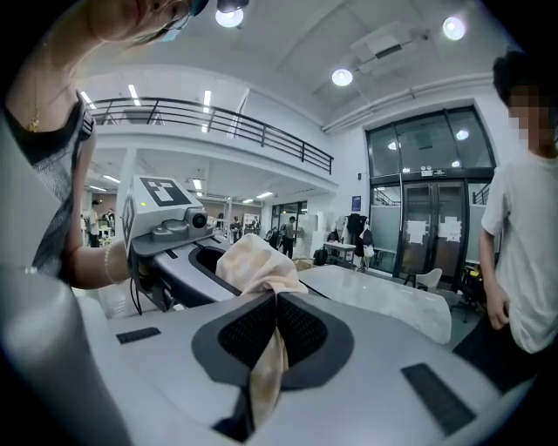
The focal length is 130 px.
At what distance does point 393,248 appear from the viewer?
9.289ft

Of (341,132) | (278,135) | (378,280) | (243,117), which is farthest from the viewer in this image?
(341,132)

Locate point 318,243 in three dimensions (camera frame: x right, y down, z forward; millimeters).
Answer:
(1301, 532, 4158)

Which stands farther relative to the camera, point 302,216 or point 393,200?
point 302,216

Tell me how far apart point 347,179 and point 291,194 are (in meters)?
2.602

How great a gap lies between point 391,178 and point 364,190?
0.836 metres

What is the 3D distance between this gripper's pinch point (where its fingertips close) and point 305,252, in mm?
4715

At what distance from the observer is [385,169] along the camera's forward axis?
9.830 feet

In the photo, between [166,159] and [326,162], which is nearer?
[166,159]

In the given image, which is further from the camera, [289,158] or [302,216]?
[302,216]

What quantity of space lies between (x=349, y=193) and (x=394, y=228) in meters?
1.655

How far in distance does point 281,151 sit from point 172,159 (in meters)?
2.808

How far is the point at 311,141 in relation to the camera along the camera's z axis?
12.321 feet

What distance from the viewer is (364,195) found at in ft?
10.836

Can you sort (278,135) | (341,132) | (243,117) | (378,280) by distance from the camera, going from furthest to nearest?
(341,132), (278,135), (243,117), (378,280)

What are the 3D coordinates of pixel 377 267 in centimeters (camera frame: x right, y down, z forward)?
(286.8, 117.7, 318.8)

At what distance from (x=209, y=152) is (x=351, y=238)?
3.889 m

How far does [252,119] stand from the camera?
8.586 ft

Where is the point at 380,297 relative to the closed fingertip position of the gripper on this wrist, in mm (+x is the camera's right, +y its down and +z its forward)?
(688, 417, 580)

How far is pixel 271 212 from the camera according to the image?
629.1 centimetres

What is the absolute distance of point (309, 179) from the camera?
138.08 inches

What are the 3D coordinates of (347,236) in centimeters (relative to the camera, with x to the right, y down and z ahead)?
(185.3, 25.2, 330.6)

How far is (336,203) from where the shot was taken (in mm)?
4096

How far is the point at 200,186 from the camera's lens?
4.124 metres

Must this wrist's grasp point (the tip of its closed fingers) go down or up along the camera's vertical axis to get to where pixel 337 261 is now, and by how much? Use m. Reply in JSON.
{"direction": "down", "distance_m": 0.884}

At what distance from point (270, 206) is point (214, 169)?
346.6 cm

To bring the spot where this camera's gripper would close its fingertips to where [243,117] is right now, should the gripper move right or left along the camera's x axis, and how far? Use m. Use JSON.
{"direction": "left", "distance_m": 0.814}
